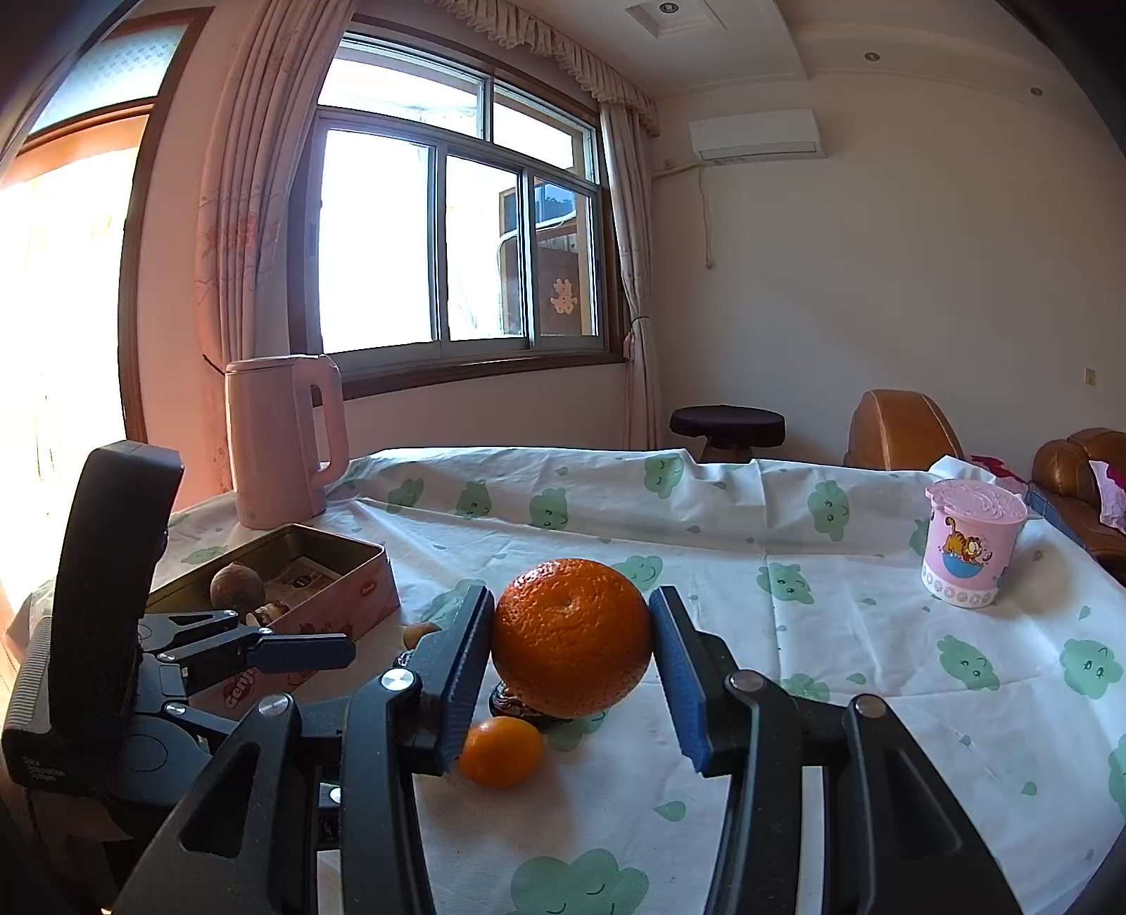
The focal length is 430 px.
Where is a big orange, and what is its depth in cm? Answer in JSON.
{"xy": [572, 640], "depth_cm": 10.0}
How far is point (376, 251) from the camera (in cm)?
126.2
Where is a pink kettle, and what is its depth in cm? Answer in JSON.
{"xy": [275, 465], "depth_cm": 45.2}
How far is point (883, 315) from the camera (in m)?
1.720
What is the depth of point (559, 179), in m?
1.840
